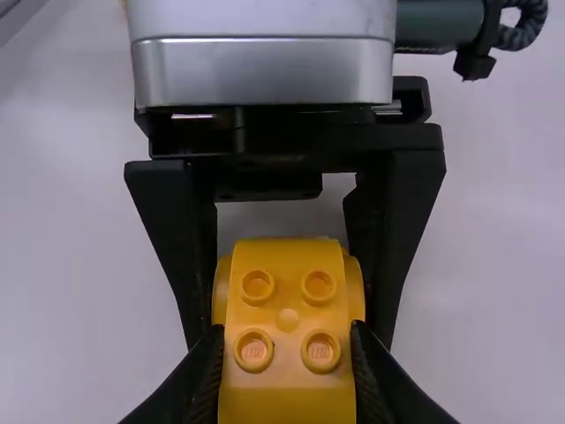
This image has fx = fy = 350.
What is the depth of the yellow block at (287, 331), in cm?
9.0
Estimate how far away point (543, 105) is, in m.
0.238
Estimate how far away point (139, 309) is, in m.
0.156
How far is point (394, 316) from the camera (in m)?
0.119
